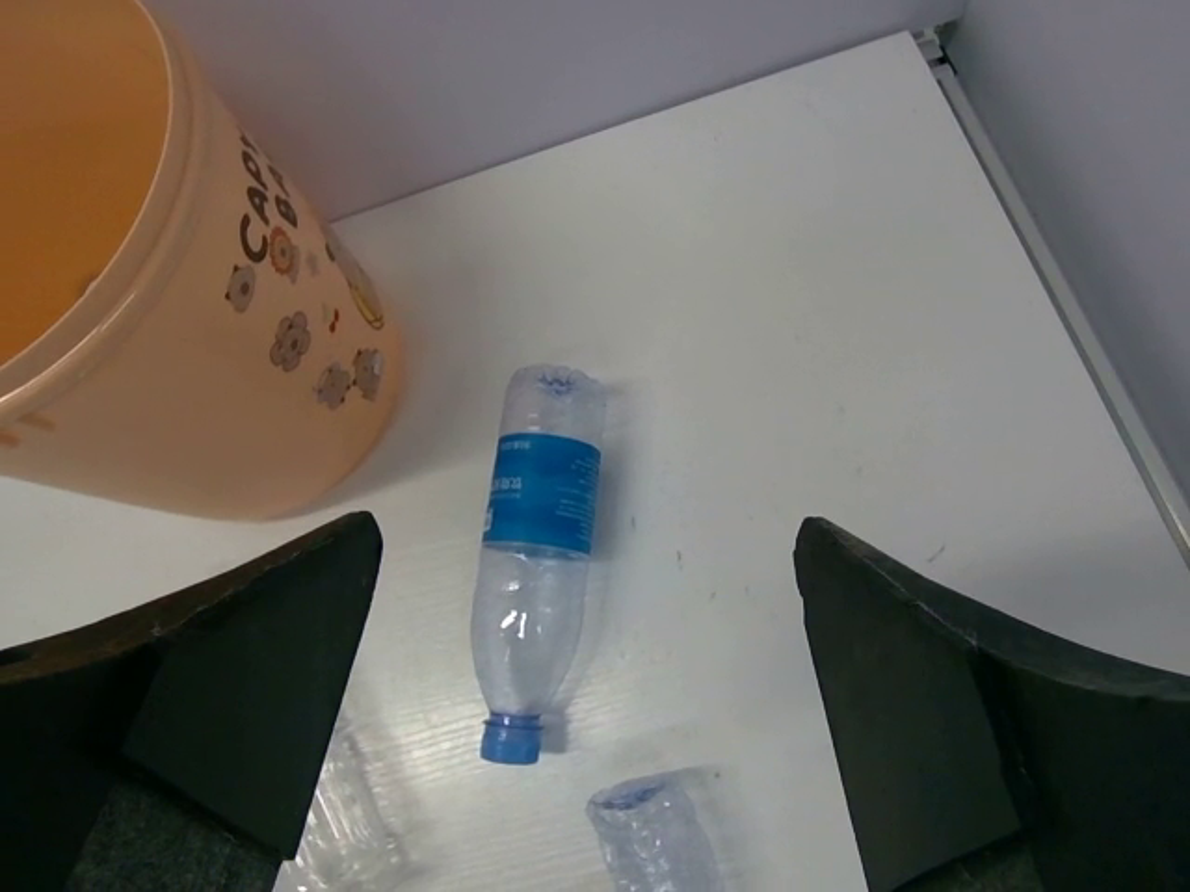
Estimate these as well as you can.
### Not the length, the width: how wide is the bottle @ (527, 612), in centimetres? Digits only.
5.9

